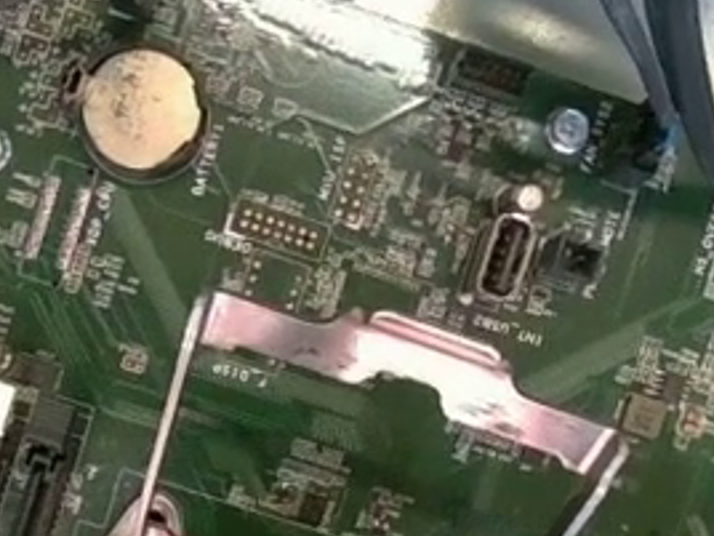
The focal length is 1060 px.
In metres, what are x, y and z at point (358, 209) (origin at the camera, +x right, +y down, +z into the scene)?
(0.000, -0.010, 0.189)

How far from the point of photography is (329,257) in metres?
0.187

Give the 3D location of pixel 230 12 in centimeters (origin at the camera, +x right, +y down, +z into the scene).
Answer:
(-2.2, -4.4, 19.0)

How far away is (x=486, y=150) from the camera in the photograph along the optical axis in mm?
192

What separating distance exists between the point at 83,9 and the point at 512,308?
0.297 feet

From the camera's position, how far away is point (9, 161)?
7.22 inches

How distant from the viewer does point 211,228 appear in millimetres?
186

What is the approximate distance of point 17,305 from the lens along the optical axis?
18.1 cm

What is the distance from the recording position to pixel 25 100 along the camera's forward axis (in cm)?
18.5

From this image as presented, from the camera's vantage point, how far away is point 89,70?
17.9 cm

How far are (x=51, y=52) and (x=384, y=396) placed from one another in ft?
0.271

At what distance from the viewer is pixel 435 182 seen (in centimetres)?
19.1

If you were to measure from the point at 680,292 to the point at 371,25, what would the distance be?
7.2cm

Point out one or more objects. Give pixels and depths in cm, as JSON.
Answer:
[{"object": "cpu cover", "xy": [379, 369], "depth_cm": 18.6}]

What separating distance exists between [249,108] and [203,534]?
0.245 ft
